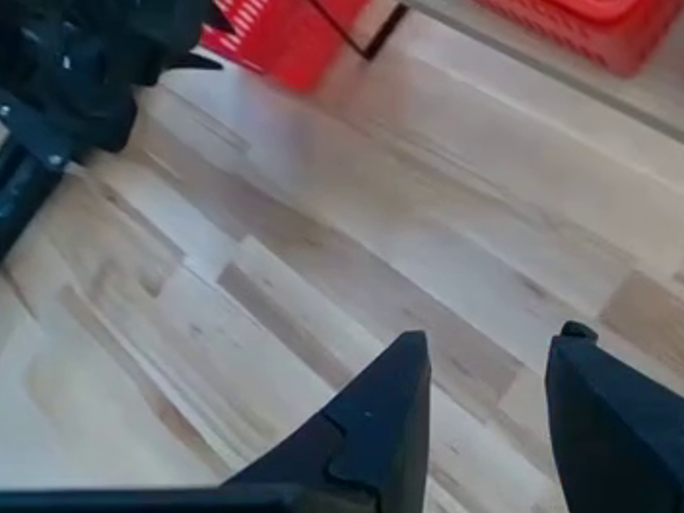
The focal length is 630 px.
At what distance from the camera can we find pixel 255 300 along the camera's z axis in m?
0.472

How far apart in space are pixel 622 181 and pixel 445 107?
136 millimetres

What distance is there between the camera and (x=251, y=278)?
47.9 cm

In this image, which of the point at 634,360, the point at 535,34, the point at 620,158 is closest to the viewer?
the point at 535,34

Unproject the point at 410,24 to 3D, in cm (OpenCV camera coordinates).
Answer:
(5.3, -17.6, 47.1)

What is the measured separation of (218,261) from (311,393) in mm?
134

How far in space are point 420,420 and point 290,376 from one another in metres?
0.367

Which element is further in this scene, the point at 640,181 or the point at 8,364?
the point at 8,364

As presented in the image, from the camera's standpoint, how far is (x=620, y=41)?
19.7cm

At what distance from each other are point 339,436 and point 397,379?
17 millimetres

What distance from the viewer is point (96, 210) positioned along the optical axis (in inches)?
22.90

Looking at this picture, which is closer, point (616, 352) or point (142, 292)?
point (616, 352)

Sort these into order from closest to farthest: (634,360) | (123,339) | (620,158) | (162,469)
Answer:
1. (634,360)
2. (620,158)
3. (162,469)
4. (123,339)

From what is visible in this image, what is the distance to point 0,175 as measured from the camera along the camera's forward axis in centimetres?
63.7

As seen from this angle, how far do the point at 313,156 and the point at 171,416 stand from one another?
21.8 cm

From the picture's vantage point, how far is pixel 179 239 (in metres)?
0.525

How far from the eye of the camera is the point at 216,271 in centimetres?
49.7

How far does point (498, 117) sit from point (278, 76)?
0.564ft

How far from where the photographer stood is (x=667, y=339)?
327 millimetres

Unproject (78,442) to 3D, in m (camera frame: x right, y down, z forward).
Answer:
(-0.201, 0.143, 0.518)

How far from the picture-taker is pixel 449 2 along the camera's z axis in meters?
0.277

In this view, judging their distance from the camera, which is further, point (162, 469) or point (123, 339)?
point (123, 339)

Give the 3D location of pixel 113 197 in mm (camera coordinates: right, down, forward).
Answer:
(-195, -52, 576)
